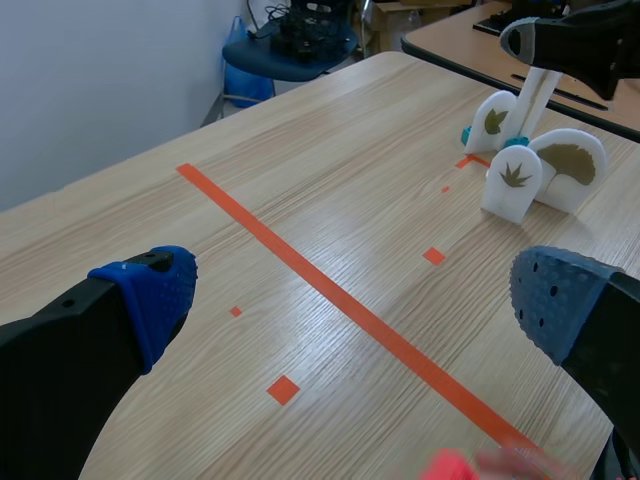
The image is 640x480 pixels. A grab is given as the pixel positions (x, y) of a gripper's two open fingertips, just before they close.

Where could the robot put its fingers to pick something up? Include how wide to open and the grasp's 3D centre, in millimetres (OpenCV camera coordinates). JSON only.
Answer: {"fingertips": [[484, 155], [549, 192]], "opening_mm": 83, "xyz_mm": [214, -84, 436]}

